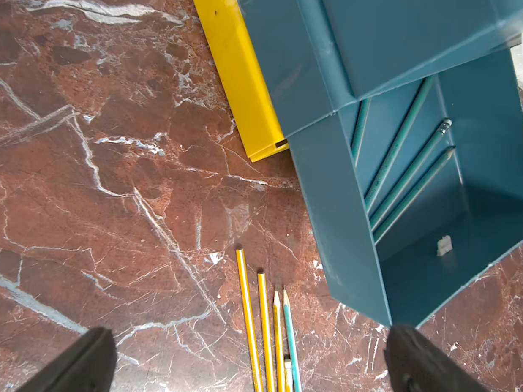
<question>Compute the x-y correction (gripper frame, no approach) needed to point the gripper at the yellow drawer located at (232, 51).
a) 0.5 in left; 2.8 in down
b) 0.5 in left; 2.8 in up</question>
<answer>b</answer>
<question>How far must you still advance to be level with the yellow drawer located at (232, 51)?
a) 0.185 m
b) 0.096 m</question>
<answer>a</answer>
